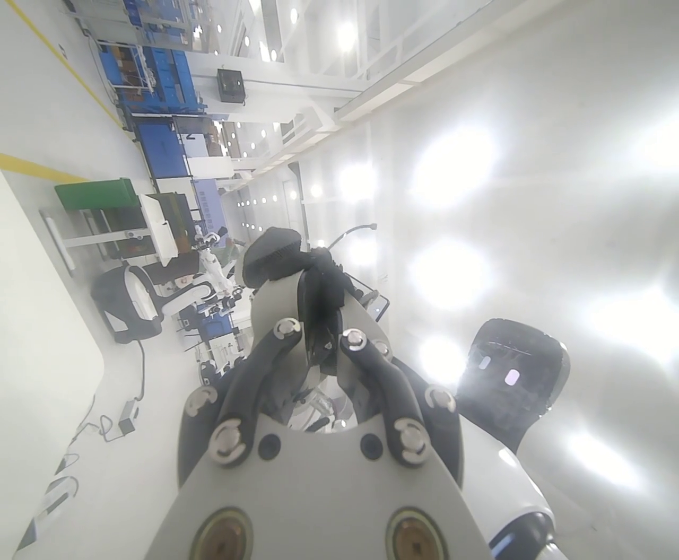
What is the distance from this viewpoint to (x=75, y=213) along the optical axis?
2090mm

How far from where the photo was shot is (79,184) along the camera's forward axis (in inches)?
77.42

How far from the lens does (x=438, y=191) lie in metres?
6.26

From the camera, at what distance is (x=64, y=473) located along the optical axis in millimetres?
1243

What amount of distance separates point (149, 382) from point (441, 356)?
23.644 feet

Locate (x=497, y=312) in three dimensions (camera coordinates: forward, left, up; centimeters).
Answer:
(562.0, -406.9, -80.0)

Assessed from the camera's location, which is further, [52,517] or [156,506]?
[156,506]

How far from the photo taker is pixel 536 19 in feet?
13.20

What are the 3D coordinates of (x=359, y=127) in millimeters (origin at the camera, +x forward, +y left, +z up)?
(8267, -1148, 5291)

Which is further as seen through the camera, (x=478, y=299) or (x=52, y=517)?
(x=478, y=299)

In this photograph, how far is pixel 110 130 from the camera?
4147mm

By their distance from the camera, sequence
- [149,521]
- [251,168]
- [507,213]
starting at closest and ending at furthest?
[149,521]
[507,213]
[251,168]

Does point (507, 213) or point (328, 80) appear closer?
point (507, 213)

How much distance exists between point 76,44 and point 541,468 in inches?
487.98

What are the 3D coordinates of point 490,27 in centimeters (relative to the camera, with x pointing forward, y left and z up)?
(406.3, -281.6, 430.5)

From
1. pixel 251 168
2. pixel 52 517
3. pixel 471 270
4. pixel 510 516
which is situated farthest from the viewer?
pixel 251 168

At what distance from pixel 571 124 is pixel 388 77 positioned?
3973 millimetres

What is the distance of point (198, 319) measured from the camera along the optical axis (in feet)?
18.30

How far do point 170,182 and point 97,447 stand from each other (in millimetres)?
7114

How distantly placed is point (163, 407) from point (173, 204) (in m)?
2.50

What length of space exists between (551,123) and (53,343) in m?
6.55

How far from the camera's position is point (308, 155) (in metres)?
11.01

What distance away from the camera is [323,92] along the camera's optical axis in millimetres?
7392
